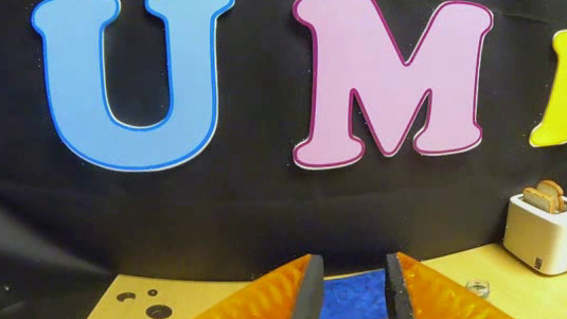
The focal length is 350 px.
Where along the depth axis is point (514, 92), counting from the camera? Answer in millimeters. 499 mm
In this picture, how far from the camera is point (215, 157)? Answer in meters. 0.515 m
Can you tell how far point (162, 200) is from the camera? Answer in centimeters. 54.5 cm
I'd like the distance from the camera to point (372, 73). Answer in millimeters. 475 mm
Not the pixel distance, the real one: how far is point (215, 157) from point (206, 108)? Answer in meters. 0.089 m
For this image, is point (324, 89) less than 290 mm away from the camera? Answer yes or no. no
